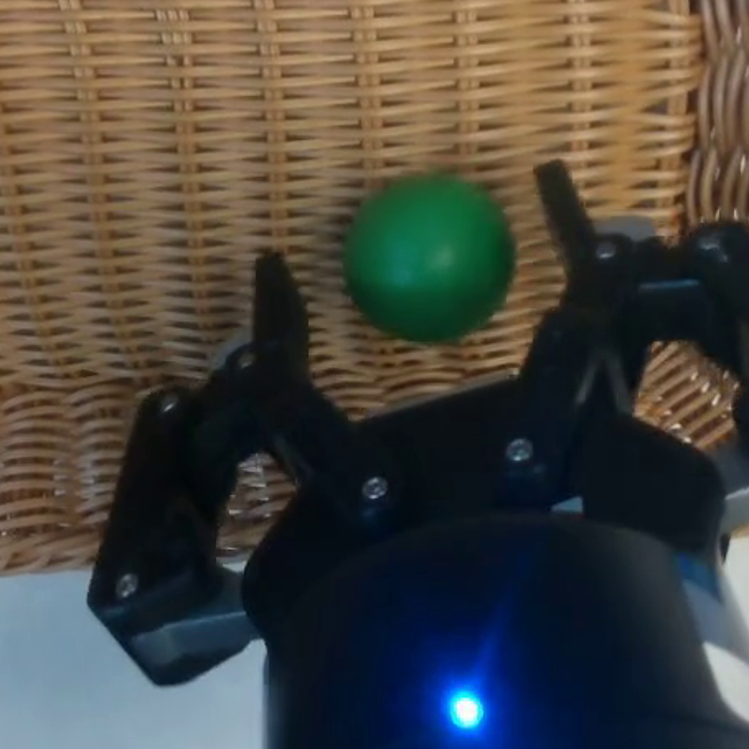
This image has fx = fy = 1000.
To pick up the green ball, how wide is it across in inches? Answer in JSON.
Answer: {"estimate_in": 1.7}
